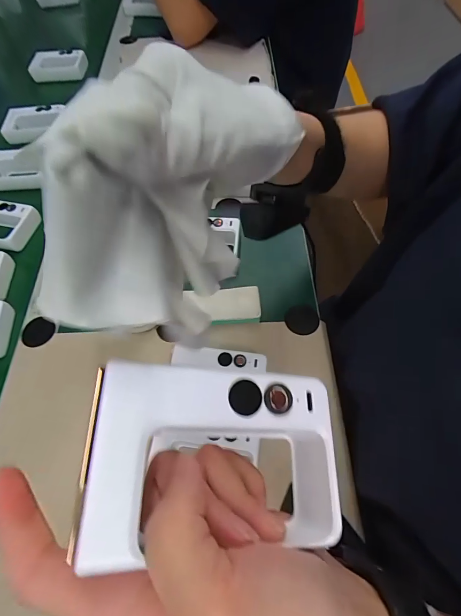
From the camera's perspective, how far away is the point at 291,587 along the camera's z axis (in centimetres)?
9.2

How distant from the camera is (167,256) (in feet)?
0.367

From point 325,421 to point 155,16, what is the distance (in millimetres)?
952

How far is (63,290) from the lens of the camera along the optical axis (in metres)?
0.091

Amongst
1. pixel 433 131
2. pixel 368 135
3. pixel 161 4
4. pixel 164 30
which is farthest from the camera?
pixel 164 30

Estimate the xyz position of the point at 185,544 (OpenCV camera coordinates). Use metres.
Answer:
(-0.013, 0.067, 0.091)

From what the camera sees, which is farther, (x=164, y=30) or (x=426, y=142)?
(x=164, y=30)

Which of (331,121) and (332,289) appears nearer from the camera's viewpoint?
(331,121)

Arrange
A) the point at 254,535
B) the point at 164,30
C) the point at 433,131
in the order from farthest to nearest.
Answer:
the point at 164,30 → the point at 433,131 → the point at 254,535

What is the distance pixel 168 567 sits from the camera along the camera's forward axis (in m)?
0.087

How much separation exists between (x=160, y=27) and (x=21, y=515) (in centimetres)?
92.3

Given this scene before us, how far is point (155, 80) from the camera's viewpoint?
0.392 ft

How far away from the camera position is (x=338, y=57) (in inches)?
37.74

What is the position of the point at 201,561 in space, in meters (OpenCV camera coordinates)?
(-0.008, 0.069, 0.089)

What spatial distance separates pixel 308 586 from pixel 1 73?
59.76 inches

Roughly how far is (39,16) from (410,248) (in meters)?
1.319

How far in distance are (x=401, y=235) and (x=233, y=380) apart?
22.6 centimetres

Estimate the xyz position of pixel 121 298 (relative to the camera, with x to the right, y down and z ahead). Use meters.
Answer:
(-0.035, -0.003, 0.105)

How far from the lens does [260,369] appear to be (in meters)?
0.310

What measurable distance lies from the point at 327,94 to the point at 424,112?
107.7 centimetres

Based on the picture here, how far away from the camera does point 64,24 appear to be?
98.3 cm

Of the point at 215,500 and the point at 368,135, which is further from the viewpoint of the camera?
the point at 368,135

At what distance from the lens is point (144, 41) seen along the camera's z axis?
701 millimetres
